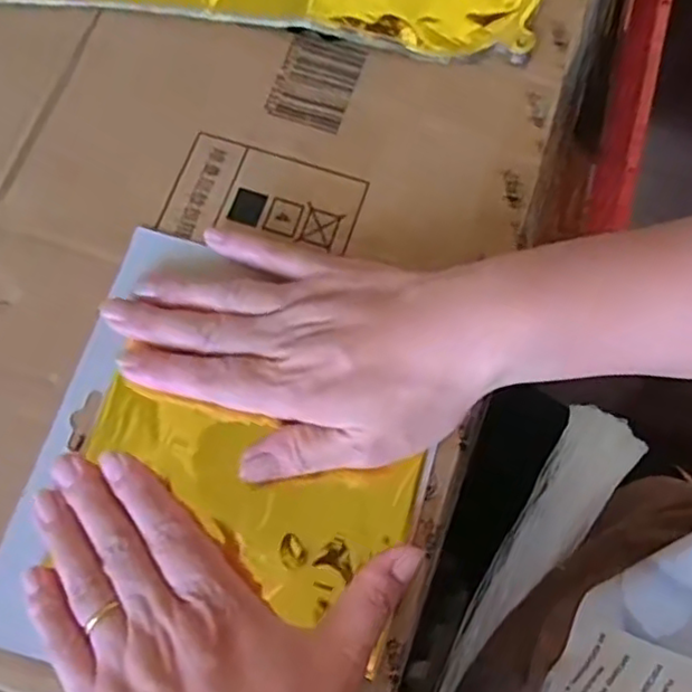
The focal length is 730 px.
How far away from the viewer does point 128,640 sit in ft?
0.88

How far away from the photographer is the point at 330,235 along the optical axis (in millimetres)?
362

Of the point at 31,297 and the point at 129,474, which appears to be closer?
the point at 129,474

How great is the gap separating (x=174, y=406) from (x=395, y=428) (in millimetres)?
102

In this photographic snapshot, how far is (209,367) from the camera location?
0.32m

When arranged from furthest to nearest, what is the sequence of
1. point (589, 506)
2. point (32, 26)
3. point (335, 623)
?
point (589, 506) → point (32, 26) → point (335, 623)

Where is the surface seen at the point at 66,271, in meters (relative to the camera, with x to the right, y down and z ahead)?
(-0.130, -0.034, 0.356)

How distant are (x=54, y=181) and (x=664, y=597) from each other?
354mm

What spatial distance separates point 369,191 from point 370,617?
206 mm

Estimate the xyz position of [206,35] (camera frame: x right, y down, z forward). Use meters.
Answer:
(-0.072, -0.162, 0.404)

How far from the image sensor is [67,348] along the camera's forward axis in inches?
13.47

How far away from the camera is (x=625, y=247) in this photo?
0.980 ft

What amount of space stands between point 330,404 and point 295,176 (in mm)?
132

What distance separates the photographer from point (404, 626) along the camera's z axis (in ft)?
0.97

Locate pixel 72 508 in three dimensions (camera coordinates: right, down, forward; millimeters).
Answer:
(-111, 67, 299)

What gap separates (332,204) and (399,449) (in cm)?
13.6

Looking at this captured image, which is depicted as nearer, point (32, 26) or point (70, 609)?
point (70, 609)

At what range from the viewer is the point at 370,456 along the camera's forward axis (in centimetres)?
29.7

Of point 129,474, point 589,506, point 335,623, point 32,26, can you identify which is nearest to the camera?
point 335,623

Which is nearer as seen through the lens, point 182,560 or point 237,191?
point 182,560

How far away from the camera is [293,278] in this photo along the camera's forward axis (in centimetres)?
33.6

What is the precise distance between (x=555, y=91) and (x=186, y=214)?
20.6 cm

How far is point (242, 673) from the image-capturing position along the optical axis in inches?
10.00
